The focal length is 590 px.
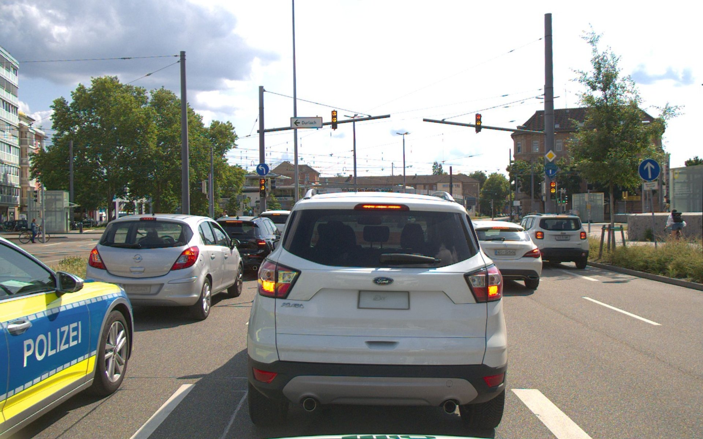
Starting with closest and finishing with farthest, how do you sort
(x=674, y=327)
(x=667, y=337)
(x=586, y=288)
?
1. (x=667, y=337)
2. (x=674, y=327)
3. (x=586, y=288)

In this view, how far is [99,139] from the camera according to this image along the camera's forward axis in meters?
79.1

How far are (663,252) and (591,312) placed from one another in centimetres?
725

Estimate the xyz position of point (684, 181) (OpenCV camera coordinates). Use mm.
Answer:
(21505, -2154, 38857)

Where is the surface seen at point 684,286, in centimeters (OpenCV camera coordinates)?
(740, 152, 1336)

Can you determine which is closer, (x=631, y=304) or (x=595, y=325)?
(x=595, y=325)

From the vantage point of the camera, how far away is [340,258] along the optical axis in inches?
140

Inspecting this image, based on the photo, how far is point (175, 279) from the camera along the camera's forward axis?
26.4ft

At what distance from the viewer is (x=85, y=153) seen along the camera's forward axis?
77.2m

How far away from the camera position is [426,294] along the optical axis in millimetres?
3580

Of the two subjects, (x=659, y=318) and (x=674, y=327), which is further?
(x=659, y=318)

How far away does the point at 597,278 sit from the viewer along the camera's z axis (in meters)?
15.0

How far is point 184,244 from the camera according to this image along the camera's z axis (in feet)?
26.9

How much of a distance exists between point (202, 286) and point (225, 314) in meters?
1.00

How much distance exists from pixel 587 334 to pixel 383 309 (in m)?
5.27

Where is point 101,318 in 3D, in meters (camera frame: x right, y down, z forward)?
(-1.99, 0.76, 4.61)

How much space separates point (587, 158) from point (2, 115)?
79876 millimetres

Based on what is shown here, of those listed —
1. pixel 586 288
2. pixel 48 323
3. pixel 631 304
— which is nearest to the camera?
pixel 48 323

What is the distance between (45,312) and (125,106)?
79.5 m

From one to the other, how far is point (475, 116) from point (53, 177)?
2499 inches

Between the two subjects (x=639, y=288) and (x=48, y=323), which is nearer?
(x=48, y=323)

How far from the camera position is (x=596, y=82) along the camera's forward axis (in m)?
20.3

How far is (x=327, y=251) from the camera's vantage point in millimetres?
3684
